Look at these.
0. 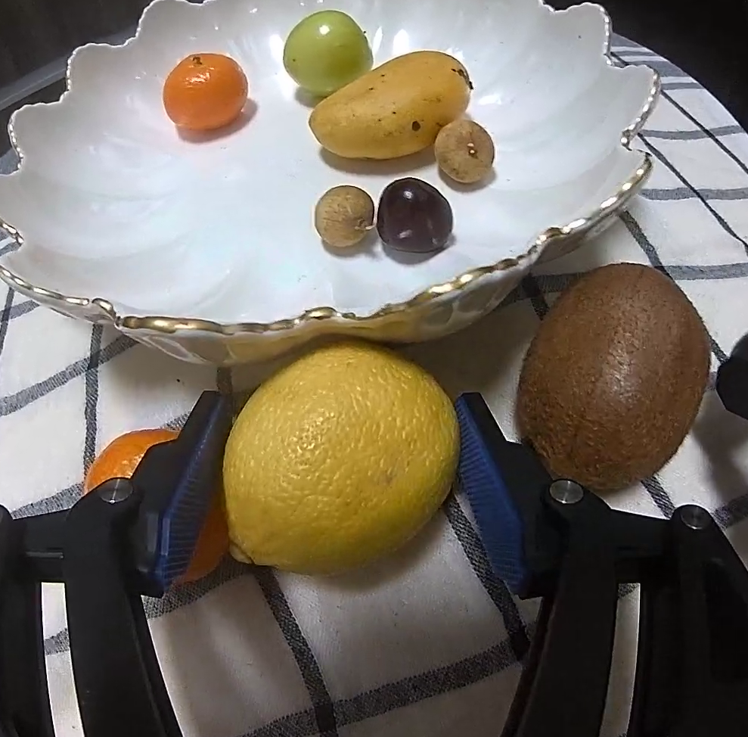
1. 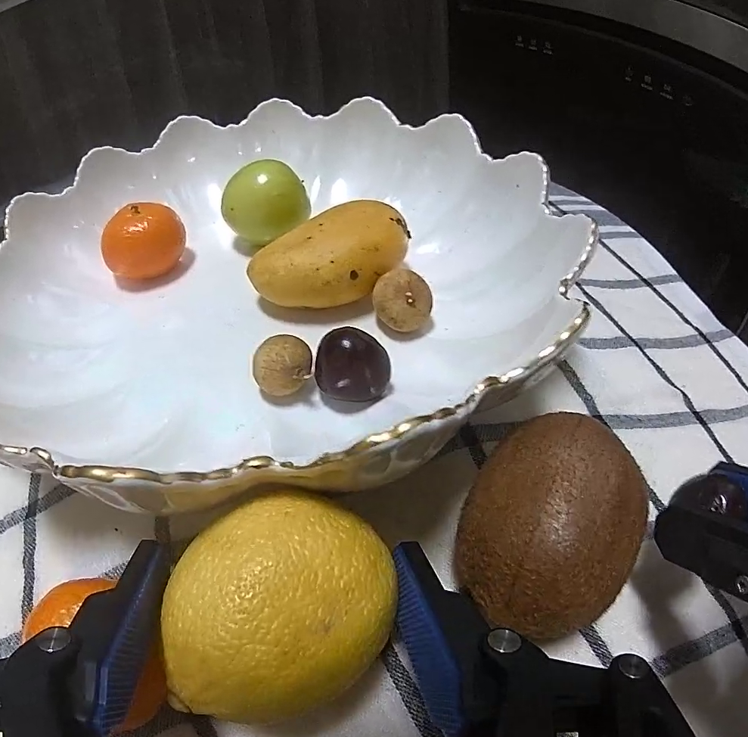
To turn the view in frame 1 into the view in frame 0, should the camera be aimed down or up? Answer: down
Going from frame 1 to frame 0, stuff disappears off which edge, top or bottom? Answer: top
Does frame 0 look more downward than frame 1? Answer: yes
